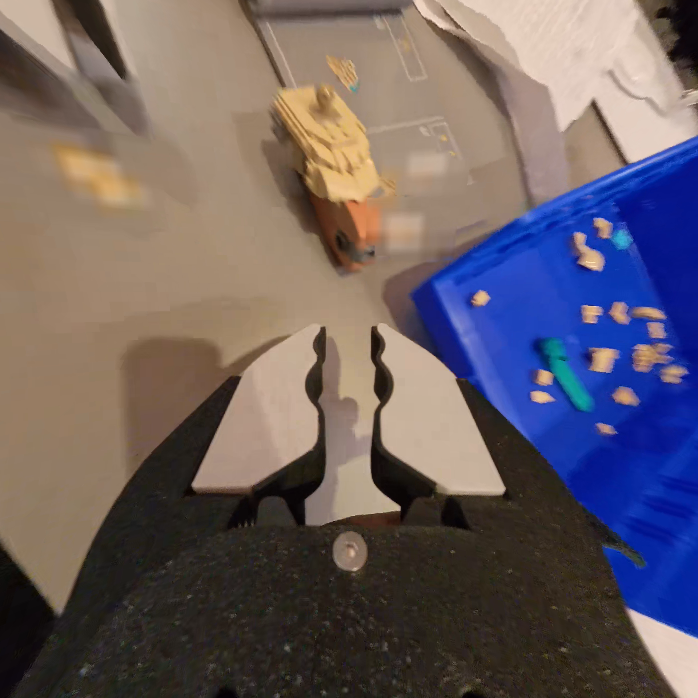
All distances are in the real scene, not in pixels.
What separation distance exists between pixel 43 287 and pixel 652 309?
469 mm

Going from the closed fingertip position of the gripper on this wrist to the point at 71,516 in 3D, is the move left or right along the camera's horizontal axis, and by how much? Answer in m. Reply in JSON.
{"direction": "left", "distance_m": 0.138}

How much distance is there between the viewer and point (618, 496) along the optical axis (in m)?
0.207

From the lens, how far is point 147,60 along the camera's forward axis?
18.3 centimetres

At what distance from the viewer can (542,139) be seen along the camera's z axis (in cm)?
25.0

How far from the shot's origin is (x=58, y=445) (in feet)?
0.482

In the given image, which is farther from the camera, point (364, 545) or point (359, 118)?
point (359, 118)

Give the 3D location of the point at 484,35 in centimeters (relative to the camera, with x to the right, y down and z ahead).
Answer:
(11.5, -26.6, 24.9)

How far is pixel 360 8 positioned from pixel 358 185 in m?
0.179

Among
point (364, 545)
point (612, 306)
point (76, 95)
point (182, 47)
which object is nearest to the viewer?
point (364, 545)

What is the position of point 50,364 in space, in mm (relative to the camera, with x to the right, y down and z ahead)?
(-153, 8, 150)

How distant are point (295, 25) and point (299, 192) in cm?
12.4

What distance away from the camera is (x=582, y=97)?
0.271 metres

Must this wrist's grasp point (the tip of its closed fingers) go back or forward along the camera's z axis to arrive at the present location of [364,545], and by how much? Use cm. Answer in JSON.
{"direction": "back", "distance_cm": 9.3}

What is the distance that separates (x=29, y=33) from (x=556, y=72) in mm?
361

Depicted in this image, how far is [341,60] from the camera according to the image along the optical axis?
21.9cm

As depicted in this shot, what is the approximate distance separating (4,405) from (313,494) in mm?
163

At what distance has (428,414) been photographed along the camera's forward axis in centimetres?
8.2

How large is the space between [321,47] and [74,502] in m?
0.328

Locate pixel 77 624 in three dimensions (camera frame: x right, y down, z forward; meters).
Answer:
(-0.041, 0.042, 0.044)

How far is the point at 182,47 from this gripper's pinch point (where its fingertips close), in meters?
0.220

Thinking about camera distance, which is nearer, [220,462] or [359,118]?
[220,462]

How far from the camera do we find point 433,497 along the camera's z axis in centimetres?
6.3

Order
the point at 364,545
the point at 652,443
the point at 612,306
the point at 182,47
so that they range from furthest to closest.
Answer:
the point at 612,306, the point at 652,443, the point at 182,47, the point at 364,545

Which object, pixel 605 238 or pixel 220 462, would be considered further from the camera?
pixel 605 238

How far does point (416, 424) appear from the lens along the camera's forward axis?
79mm

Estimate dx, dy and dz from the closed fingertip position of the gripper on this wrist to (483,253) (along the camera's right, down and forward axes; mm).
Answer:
(69, -39, 6)
